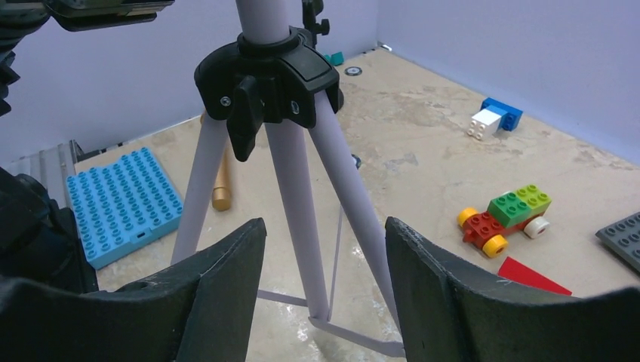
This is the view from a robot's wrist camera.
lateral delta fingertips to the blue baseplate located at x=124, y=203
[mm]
281 millimetres to the left.

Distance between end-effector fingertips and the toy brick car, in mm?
305 millimetres.

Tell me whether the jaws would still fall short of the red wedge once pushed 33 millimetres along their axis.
Yes.

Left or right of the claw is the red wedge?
Right.

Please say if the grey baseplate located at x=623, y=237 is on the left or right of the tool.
Right.

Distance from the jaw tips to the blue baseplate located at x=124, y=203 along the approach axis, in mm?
214 millimetres.

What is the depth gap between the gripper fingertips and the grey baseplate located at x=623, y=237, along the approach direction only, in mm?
124 millimetres.

